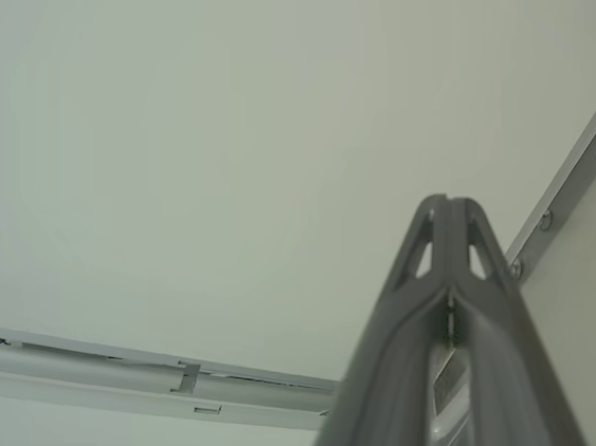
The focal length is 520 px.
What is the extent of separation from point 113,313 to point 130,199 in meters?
0.215

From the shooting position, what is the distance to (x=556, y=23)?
0.563m

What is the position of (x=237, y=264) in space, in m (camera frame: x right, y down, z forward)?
(-0.083, 0.060, 0.814)

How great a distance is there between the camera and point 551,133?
0.652m

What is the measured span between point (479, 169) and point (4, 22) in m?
0.583

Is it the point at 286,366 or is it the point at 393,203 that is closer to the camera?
the point at 393,203

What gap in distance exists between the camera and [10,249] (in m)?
0.804

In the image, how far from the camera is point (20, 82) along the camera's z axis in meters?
0.656

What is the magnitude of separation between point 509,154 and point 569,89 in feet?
0.396

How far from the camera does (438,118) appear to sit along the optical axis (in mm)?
654

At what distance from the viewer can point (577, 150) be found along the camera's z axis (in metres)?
0.665

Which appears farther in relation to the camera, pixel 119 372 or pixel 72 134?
pixel 119 372

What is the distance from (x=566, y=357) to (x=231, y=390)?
52.2 cm

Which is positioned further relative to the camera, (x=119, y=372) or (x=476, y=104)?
(x=119, y=372)

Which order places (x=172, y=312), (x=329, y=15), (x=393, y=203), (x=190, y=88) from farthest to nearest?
1. (x=172, y=312)
2. (x=393, y=203)
3. (x=190, y=88)
4. (x=329, y=15)

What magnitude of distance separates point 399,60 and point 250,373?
0.596 meters

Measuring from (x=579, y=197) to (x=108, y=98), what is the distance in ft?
2.193

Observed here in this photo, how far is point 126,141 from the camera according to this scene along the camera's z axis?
69.7 cm

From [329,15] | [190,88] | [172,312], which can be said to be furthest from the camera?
[172,312]

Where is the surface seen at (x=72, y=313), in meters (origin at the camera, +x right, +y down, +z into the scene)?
(-0.321, 0.129, 0.876)

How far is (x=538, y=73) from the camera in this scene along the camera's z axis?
604 millimetres

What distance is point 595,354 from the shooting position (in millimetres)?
639

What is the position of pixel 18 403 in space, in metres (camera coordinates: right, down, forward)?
(-0.345, 0.226, 0.778)
